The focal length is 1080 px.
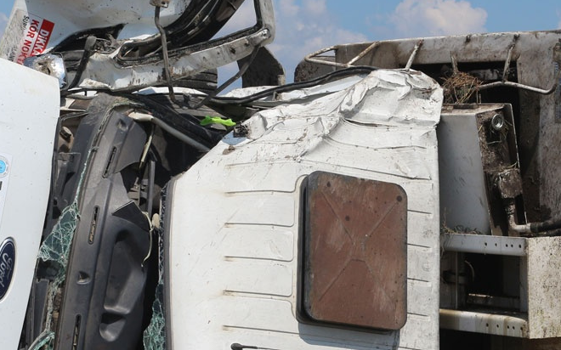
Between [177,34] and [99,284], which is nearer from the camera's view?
[99,284]

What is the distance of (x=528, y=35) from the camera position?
4.62m

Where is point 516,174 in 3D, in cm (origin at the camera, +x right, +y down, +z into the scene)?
(98, 0, 453)

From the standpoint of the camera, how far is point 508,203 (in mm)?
4555

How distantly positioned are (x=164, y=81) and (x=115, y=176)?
1.12m

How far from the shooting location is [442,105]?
4.70 metres

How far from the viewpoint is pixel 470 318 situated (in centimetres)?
454

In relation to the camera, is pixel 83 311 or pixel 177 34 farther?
pixel 177 34

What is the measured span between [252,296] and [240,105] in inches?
44.5

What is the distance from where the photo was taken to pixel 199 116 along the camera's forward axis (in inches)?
191

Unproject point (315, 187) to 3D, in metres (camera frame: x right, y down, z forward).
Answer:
(0.13, 0.05, 4.11)

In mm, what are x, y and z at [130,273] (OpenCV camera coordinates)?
(-588, 388, 4223)

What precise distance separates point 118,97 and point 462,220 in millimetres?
1574

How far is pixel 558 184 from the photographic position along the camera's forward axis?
14.6 ft

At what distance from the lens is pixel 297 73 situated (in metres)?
5.93

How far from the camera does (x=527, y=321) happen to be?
4.30 metres

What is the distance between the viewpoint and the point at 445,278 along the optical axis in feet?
15.4

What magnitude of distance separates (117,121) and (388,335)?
1.37 metres

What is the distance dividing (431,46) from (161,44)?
1.29 m

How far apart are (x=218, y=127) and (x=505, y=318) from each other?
1486 millimetres

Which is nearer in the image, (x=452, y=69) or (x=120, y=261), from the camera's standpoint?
(x=120, y=261)
